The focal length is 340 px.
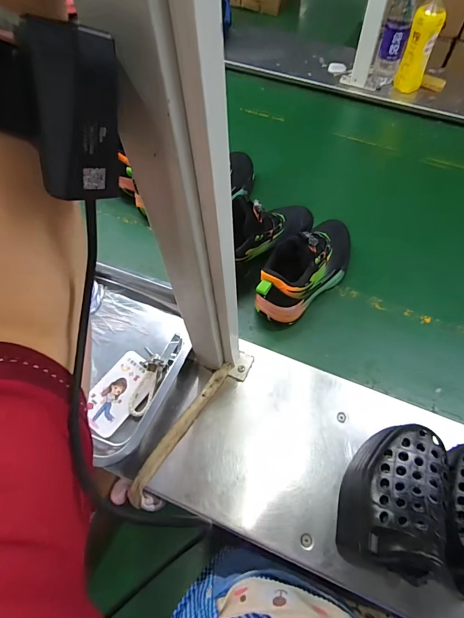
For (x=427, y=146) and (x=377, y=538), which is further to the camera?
(x=427, y=146)

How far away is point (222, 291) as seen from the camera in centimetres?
33.8

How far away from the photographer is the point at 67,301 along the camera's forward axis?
0.724 feet

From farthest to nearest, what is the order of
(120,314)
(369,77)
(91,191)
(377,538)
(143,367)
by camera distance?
(369,77), (120,314), (143,367), (377,538), (91,191)

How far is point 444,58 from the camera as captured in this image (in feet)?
6.54

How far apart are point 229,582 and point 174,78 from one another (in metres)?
0.51

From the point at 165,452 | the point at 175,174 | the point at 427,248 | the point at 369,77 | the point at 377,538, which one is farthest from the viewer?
the point at 369,77

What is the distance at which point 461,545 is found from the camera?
0.32 m

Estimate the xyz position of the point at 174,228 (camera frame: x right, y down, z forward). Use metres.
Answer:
(-0.042, -0.063, 0.268)

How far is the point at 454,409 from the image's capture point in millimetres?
485

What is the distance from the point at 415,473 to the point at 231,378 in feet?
0.86

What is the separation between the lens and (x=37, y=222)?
0.19m

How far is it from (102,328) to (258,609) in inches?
16.50

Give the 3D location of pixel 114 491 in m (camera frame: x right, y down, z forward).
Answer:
(-0.151, 0.239, 0.466)

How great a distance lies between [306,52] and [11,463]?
123.0 cm

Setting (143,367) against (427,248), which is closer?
(143,367)

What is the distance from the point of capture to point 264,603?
1.237ft

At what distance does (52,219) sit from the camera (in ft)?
0.65

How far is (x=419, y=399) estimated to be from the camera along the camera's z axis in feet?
1.64

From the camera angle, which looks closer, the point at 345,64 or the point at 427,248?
the point at 427,248

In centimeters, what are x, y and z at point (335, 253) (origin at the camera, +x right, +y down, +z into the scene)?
(18.6, -10.0, 59.4)

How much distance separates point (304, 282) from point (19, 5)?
0.42m

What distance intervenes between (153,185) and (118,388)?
345 millimetres
